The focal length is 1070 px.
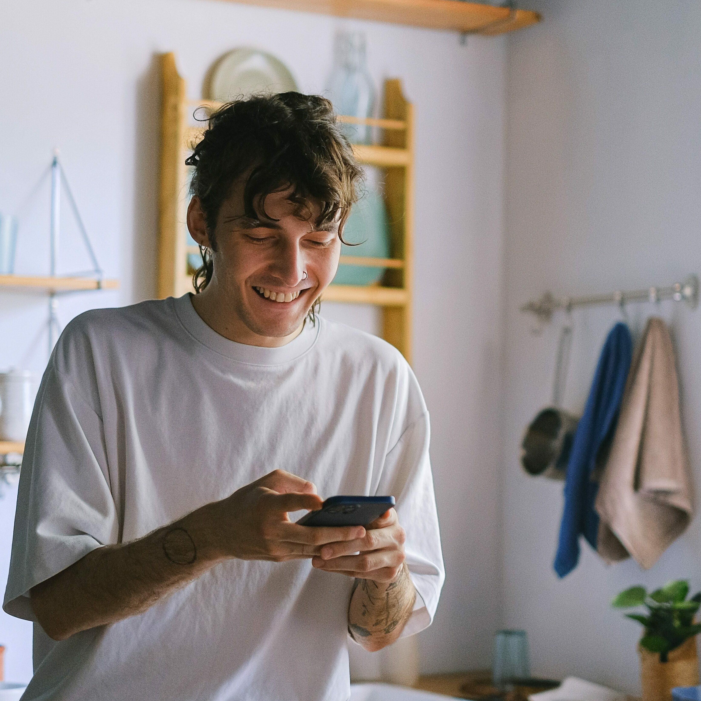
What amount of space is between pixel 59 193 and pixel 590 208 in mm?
1336

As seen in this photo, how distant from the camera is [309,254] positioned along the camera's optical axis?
1.24 metres

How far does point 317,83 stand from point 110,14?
1.82 ft

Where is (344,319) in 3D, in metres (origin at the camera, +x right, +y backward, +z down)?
(-0.02, -2.89, -0.08)

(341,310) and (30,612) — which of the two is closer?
(30,612)

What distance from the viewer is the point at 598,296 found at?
8.87 ft

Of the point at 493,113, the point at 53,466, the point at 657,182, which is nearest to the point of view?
the point at 53,466

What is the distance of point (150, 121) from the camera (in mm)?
2672

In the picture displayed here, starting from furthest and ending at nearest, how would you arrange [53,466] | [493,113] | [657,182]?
1. [493,113]
2. [657,182]
3. [53,466]

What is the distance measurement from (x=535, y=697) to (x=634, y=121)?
139 centimetres

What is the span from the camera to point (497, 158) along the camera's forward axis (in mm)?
3089

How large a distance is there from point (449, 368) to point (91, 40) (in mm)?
1276

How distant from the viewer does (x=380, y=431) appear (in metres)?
1.36

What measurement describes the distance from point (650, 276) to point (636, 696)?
99 cm

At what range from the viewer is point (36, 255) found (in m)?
2.57

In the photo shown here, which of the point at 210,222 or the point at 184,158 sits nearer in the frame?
the point at 210,222

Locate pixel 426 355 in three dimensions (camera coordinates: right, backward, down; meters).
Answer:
(0.21, -2.97, 0.01)

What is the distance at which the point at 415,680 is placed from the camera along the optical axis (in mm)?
2661

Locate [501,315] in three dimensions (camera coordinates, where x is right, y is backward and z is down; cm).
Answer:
(43, -308, -10)

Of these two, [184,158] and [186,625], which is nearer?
[186,625]

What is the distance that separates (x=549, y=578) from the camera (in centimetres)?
285

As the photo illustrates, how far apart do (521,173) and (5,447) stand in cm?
159

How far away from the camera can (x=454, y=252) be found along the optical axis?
9.93 ft
